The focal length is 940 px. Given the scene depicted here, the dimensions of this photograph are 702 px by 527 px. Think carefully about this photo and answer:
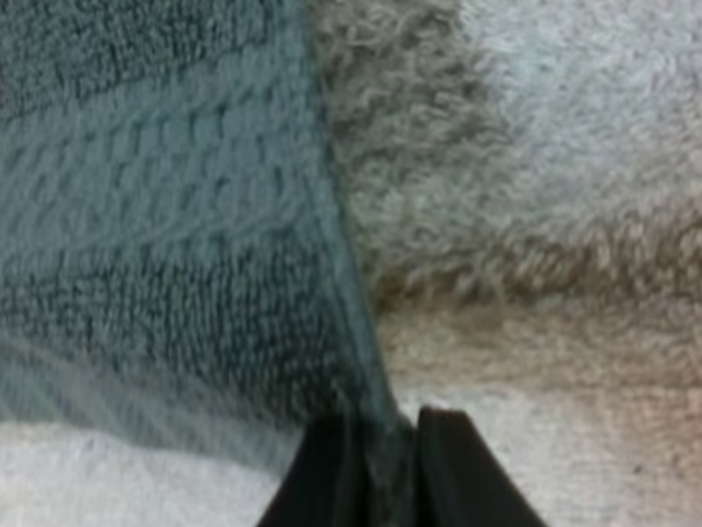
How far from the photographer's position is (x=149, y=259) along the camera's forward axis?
0.143m

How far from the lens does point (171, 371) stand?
148mm

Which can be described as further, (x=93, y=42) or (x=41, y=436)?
(x=41, y=436)

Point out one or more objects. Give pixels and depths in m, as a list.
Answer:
- towel [65, 171]: 0.147 m

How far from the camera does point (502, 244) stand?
14.2cm

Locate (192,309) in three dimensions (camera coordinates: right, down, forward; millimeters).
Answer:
(-24, 7, 141)

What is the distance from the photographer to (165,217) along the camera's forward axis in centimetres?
14.0

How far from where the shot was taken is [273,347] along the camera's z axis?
0.134 meters

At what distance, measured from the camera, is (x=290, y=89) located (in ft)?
0.424

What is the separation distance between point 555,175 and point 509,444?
45mm

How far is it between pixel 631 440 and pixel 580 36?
2.33 inches

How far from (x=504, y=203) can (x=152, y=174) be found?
5.3cm

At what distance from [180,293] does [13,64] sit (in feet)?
0.154

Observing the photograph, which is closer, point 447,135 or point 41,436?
point 447,135

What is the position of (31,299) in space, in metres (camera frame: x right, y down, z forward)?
(-0.053, 0.006, 0.156)

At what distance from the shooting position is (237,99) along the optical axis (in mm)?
133

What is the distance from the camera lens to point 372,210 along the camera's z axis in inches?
5.96
